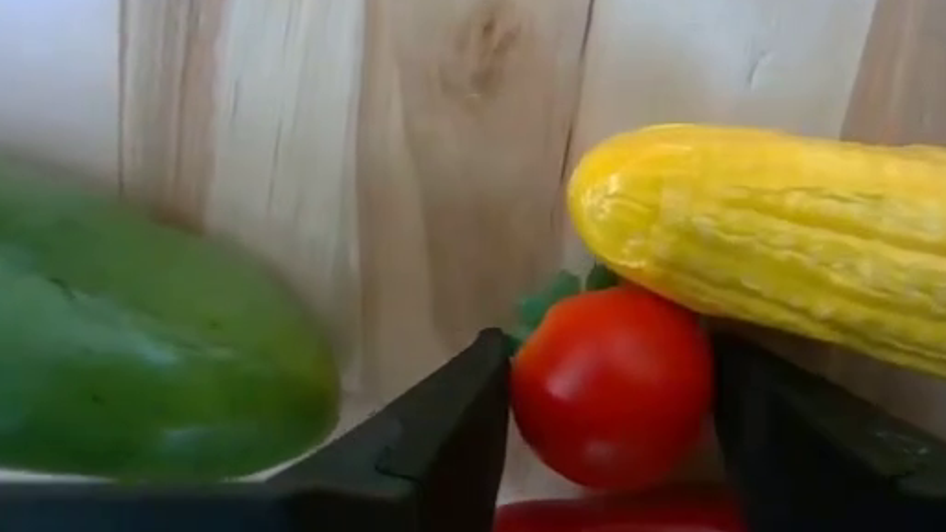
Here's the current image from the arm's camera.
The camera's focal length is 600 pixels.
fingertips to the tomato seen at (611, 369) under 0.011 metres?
No.
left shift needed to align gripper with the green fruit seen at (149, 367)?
Yes.
